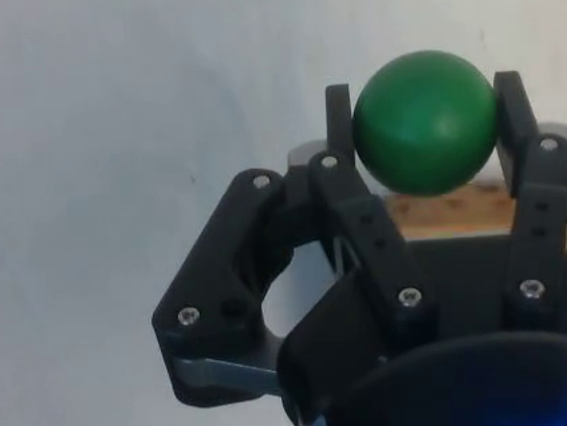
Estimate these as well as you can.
sensor-to-pixel [315, 43] distance	39.0 cm
pixel [321, 81] range from camera	40.3 cm
pixel [83, 385] distance from pixel [149, 4]	27.7 cm
camera range to pixel [102, 197]	45.0 cm
